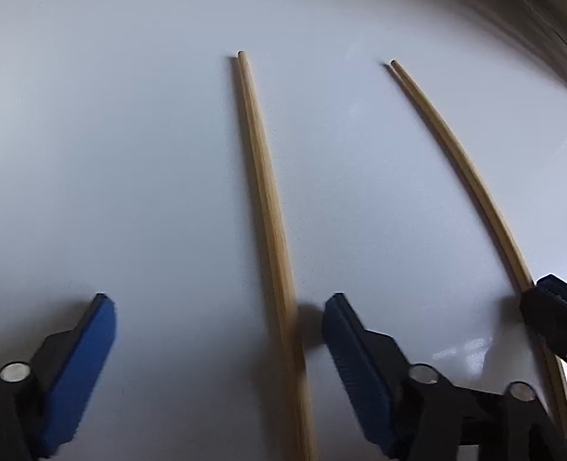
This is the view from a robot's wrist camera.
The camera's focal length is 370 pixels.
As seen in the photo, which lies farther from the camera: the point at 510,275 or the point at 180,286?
the point at 510,275
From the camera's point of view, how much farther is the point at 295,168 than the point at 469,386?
3.1 centimetres
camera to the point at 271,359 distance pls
12.0 centimetres
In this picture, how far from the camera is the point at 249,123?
16.0 centimetres
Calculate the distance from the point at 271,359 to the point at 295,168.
7.8 centimetres
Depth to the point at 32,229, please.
12.4 centimetres
